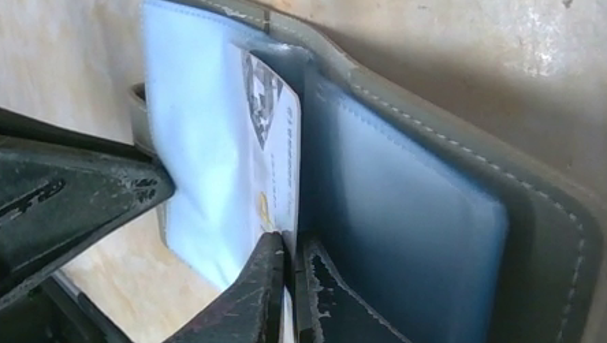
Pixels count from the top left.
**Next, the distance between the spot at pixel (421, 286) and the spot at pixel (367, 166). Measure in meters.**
0.026 m

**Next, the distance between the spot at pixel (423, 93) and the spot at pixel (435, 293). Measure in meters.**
0.039 m

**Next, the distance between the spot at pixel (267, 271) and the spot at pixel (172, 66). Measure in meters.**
0.090 m

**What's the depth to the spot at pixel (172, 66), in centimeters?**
18.1 cm

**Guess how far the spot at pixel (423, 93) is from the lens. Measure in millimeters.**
119 mm

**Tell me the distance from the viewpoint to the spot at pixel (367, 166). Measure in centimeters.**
12.2 cm

